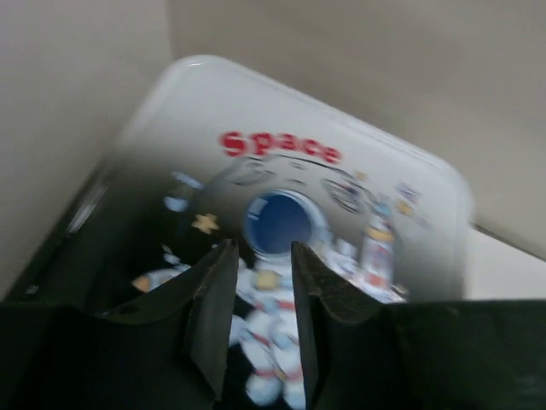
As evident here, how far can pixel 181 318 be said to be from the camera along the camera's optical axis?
6.8 cm

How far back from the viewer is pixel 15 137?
1.165ft

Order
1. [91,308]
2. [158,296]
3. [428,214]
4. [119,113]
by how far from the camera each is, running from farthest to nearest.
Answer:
[119,113], [428,214], [91,308], [158,296]

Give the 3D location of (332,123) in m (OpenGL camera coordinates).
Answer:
(0.066, 0.101, -0.389)

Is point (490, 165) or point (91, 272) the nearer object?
point (91, 272)

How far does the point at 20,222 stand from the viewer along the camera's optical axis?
41.8 cm

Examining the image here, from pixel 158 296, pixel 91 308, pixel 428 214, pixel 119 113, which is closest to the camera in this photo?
pixel 158 296

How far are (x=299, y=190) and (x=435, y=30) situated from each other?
27.5 centimetres

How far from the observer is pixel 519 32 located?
0.384 meters

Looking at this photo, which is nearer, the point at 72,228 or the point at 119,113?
the point at 72,228

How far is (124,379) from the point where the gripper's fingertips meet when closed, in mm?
104

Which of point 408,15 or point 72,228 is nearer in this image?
point 72,228

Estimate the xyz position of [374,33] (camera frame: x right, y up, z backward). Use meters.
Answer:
(0.132, 0.234, -0.439)

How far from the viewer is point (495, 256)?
26.13 inches

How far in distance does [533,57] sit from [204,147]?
1.336ft

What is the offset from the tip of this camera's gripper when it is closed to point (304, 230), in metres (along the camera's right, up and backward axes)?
(0.034, -0.004, -0.179)

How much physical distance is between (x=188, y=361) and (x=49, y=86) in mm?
416

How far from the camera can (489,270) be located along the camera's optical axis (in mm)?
645

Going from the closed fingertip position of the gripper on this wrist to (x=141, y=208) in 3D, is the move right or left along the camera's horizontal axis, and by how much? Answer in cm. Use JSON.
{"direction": "left", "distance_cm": 11.5}

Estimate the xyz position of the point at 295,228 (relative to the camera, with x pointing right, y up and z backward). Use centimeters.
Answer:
(2.0, -1.8, -32.8)

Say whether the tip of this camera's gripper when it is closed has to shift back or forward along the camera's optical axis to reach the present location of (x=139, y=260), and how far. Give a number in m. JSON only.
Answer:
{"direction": "forward", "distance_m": 0.131}

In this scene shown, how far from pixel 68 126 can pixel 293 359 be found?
391 mm

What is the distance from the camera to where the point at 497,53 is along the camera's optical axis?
16.08 inches

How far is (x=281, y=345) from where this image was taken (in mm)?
280

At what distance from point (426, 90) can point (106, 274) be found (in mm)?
470

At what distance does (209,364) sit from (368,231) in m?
0.282

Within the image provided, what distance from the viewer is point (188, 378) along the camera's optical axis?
6.8cm
